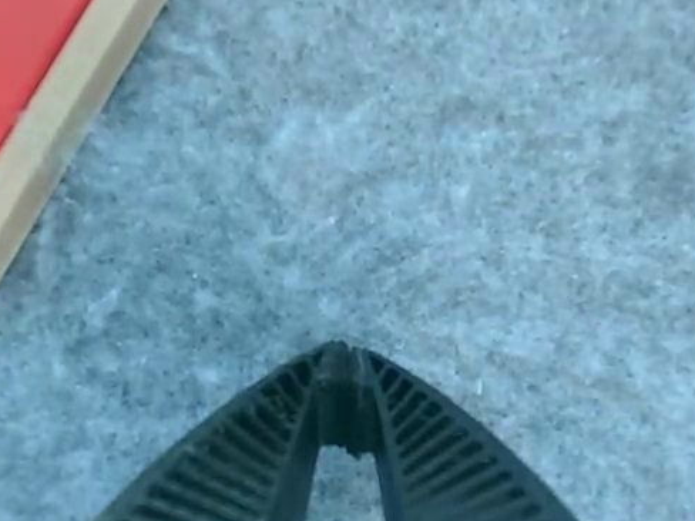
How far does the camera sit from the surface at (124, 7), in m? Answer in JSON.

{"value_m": 0.147}

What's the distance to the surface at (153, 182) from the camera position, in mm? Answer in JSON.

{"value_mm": 148}

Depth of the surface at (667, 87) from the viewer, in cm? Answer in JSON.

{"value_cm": 13.5}

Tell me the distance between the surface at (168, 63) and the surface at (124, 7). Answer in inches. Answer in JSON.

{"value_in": 0.6}

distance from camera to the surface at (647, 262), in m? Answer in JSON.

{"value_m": 0.131}

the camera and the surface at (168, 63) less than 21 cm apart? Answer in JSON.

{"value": true}

